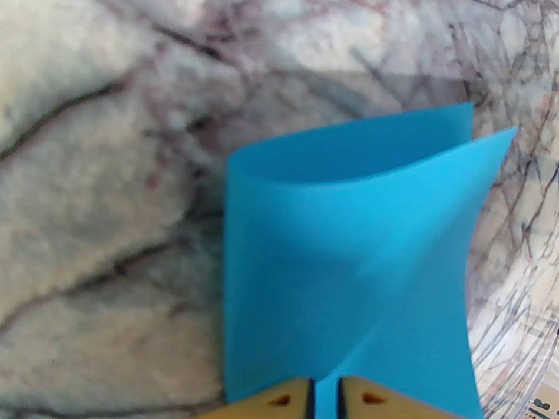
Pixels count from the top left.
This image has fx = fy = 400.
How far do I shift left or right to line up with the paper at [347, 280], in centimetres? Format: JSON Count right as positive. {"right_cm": 1.0}
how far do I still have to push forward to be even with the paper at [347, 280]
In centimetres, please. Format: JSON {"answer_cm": 0.7}
